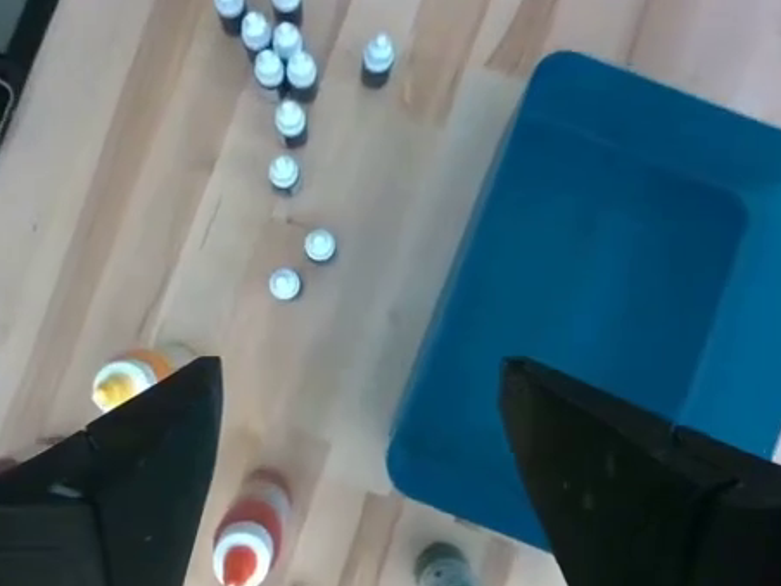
For someone standing behind the camera and looking the same way, is the orange-topped bottle at x=123, y=381 to their left or right?
left

Does moving the red-topped food colouring bottle at x=244, y=548 a short way to the right in the image take it farther from the orange-topped bottle at x=123, y=381?
yes

Taking image rows numbered from the top, is the row of the red-topped food colouring bottle at x=244, y=548 minus the row of the orange-topped bottle at x=123, y=381 negative or positive?
positive

